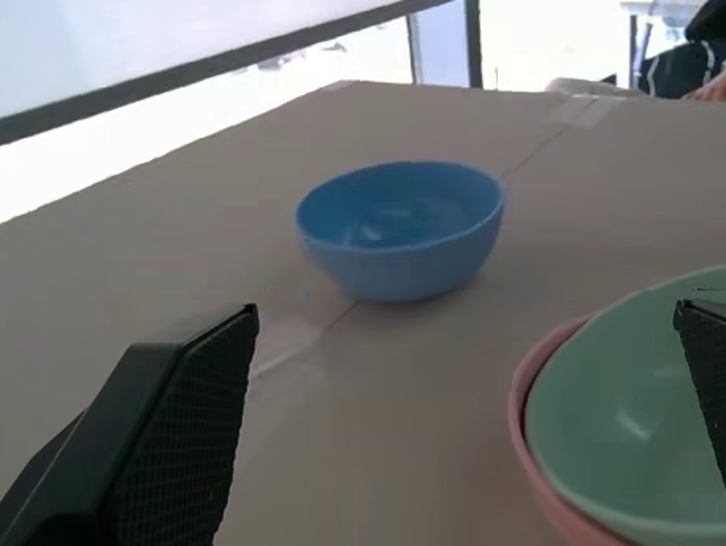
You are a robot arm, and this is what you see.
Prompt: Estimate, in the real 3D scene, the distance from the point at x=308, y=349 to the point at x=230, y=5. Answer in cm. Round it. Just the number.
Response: 73

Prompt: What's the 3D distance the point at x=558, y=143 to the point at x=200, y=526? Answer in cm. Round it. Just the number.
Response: 60

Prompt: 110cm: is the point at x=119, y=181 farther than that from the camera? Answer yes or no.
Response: No.

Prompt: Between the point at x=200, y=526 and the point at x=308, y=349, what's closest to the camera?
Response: point at x=200, y=526

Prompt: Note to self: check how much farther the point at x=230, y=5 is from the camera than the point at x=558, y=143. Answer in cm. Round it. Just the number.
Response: 32

